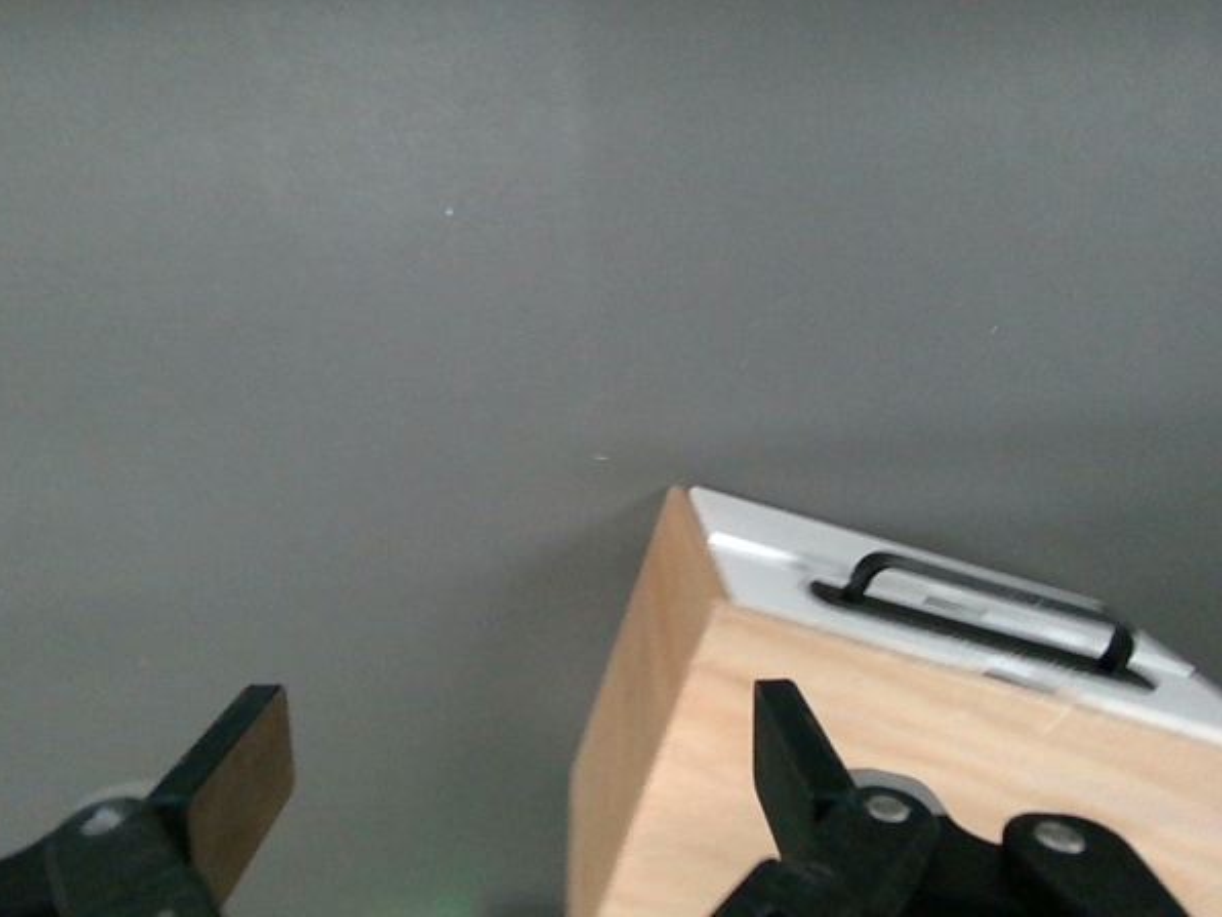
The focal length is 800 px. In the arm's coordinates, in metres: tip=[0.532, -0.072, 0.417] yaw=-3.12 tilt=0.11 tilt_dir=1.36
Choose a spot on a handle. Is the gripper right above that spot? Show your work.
Handle: pixel (1112, 665)
Where the gripper would land: (574, 408)
Offset right in the image ≈ 0.310 m
Offset up in the image ≈ -0.130 m
Image right, in the arm's axes = (cos(yaw), sin(yaw)) = (cos(-3.12), sin(-3.12)) = (-1.000, -0.022)
Image up, in the arm's axes = (-sin(yaw), cos(yaw)) = (0.022, -1.000)
Move = offset right × image right + offset up × image up = 0.310 × (-1.000, -0.022) + (-0.130) × (0.022, -1.000) = (-0.313, 0.123) m
Goal = tip + move = (0.532, -0.072) + (-0.313, 0.123) = (0.219, 0.051) m
Length of the move = √((-0.313)² + 0.123²) = 0.336 m
Lined up (within 0.02 m)? 0.336 ≥ 0.02, so no
